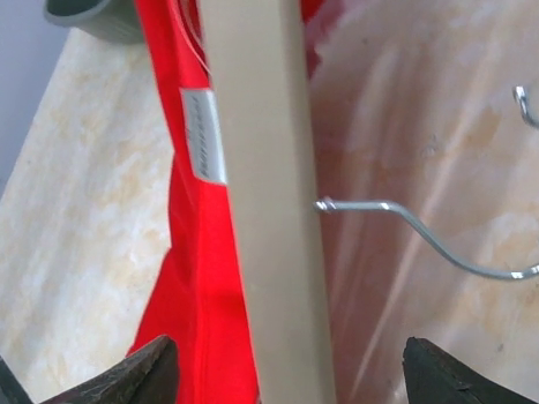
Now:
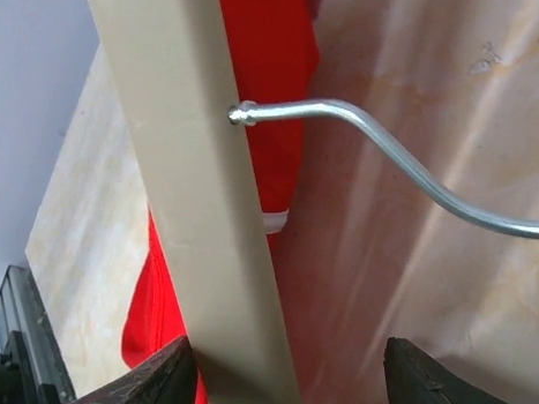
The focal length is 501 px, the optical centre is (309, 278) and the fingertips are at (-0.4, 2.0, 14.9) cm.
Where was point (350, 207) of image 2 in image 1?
[339, 251]
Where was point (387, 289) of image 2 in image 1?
[374, 311]
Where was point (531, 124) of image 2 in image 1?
[467, 193]
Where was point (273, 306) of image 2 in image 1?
[326, 330]
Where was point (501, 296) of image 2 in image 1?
[458, 310]
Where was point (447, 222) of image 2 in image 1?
[417, 263]
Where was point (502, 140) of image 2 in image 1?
[449, 203]
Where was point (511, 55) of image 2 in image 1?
[450, 146]
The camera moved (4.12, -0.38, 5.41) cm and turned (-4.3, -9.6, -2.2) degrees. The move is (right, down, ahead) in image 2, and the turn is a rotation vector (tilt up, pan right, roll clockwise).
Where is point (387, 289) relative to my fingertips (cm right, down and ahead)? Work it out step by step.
Match in image 1: (374, 311)
Lens distortion: small
Corrected for the turn = (374, 311) rotated by (4.3, 9.6, 2.2) degrees = (461, 278)
Shift in x = 461 - 387 = 74 px
Pixels from centre = 461 - 309 = 152 px
Depth = (focal length · move right - pixels from centre · move ahead) / shift = (501 · 4.12 - 152 · 5.41) / 74 = (2064.12 - 822.32) / 74 = 1241.8 / 74 = 16.8 cm
Right of the camera = (x - centre x) · depth / focal length = (387 - 309) · 16.8 / 501 = 2.6 cm
Down from the camera = (y - centre y) · depth / focal length = (289 - 278) · 16.8 / 501 = 0.4 cm
From the fingertips = (right, down, depth) - fingertips = (2.6, 0.4, 16.8) - (-0.4, 2.0, 14.9) = (3.0, -1.6, 1.9) cm
Is that point where the fingertips would close? no
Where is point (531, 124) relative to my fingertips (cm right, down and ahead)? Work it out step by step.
Match in image 1: (467, 193)
Lens distortion: small
Corrected for the turn = (467, 193) rotated by (4.3, 9.6, 2.2) degrees = (573, 154)
Shift in x = 573 - 531 = 42 px
Pixels from centre = 573 - 309 = 264 px
Depth = (focal length · move right - pixels from centre · move ahead) / shift = (501 · 4.12 - 264 · 5.41) / 42 = (2064.12 - 1428.24) / 42 = 635.88 / 42 = 15.1 cm
Right of the camera = (x - centre x) · depth / focal length = (531 - 309) · 15.1 / 501 = 6.7 cm
Down from the camera = (y - centre y) · depth / focal length = (124 - 278) · 15.1 / 501 = -4.6 cm
From the fingertips = (right, down, depth) - fingertips = (6.7, -4.6, 15.1) - (-0.4, 2.0, 14.9) = (7.1, -6.6, 0.2) cm
Is that point where the fingertips would close? no
